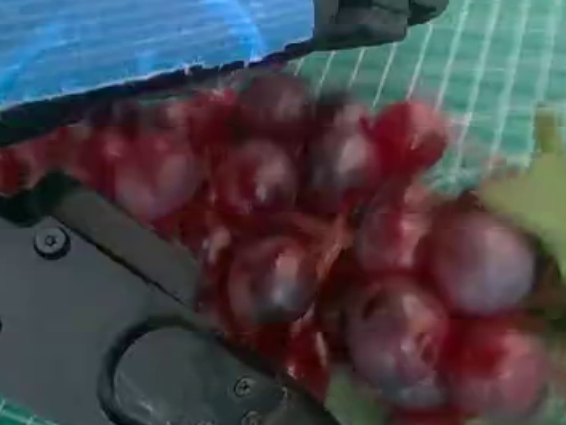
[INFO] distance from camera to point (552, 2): 21 centimeters.
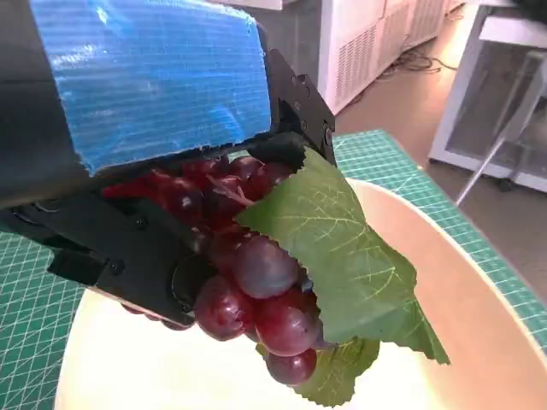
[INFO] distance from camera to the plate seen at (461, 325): 21 centimeters.
